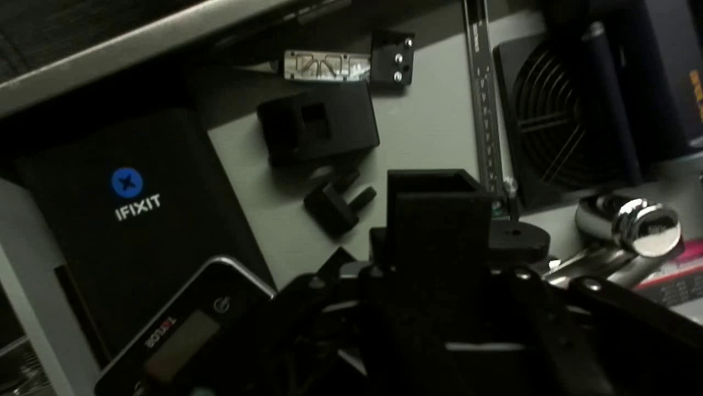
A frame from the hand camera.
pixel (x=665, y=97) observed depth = 257 mm
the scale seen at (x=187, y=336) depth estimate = 297 mm
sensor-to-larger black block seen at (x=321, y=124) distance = 270 mm
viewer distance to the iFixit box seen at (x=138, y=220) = 293 mm
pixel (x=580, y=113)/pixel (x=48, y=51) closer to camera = Pixel (x=580, y=113)
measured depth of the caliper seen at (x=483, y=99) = 302 mm
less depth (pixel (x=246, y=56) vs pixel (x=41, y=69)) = Pixel (x=41, y=69)
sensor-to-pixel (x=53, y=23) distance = 1067 mm
